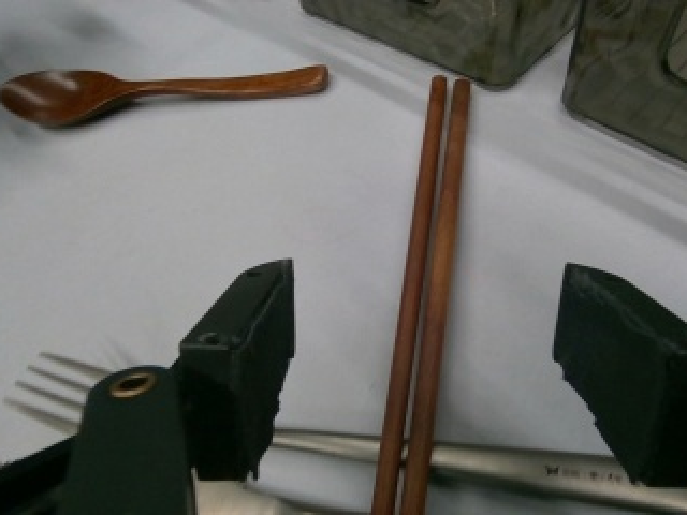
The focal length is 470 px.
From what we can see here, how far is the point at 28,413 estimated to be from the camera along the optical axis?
17.3 cm

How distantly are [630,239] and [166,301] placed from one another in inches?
6.73

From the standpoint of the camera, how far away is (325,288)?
17.1 centimetres

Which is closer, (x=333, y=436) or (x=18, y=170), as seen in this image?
(x=333, y=436)

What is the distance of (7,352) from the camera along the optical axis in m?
0.19

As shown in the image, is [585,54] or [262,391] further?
[585,54]

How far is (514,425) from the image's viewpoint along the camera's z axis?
13.0cm

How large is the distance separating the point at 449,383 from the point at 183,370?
0.307 feet

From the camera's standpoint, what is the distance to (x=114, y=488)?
53 millimetres

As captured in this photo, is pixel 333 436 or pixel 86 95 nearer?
pixel 333 436

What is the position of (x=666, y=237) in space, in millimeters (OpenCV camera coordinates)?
(110, -7, 149)

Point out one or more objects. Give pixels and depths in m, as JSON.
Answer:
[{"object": "wooden chopsticks", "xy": [413, 290], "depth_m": 0.156}]

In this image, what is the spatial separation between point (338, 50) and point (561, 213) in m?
0.15

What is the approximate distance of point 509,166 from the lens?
7.14 inches

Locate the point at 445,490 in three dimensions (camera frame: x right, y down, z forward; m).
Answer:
(0.028, 0.064, 0.126)

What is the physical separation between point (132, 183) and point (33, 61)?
6.77 inches

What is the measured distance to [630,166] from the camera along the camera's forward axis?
168mm

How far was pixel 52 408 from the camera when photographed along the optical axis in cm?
17.1
